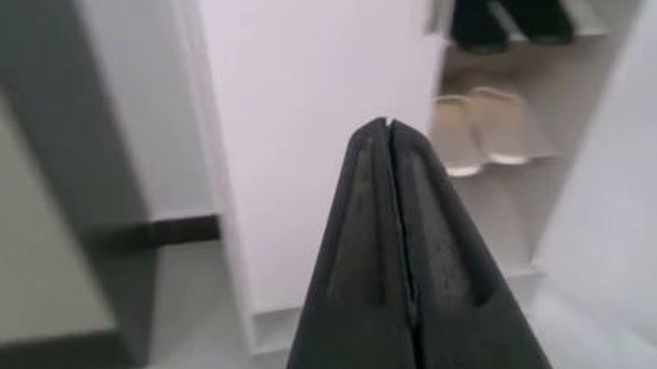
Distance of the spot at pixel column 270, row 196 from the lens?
63.7 cm.
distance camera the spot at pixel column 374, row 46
51.2 cm.
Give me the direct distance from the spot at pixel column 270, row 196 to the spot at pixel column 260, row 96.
14.5 cm.
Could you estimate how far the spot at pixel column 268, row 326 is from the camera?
92.2 cm.
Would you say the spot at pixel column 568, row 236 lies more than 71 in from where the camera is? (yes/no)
No.
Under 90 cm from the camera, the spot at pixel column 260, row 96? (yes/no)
Yes.
